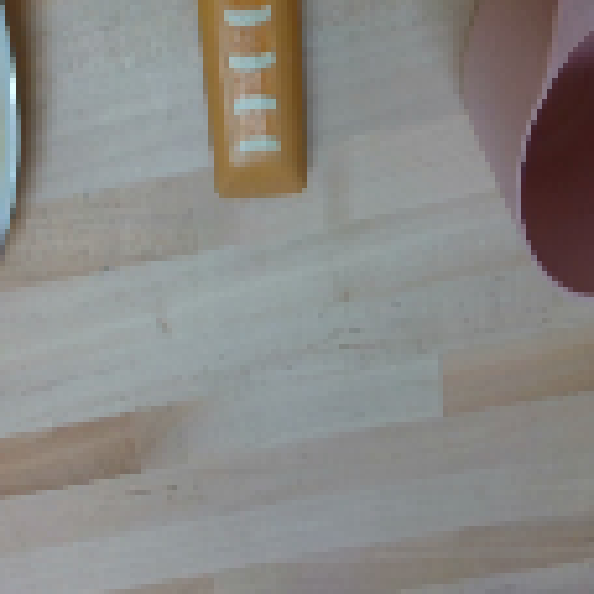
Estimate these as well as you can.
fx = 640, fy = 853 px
[request] Measure the straight-line distance from the surface at (346, 211) to the surface at (28, 158).
[reply] 0.160 m
[request] Is the surface at (18, 565) further away from the camera than the surface at (28, 158)?
[reply] Yep
[request] distance between the surface at (221, 247) and the surface at (18, 565)?
[reply] 0.219 m
[request] Could you estimate how far the surface at (44, 70) is from the camera?
[reply] 0.308 m
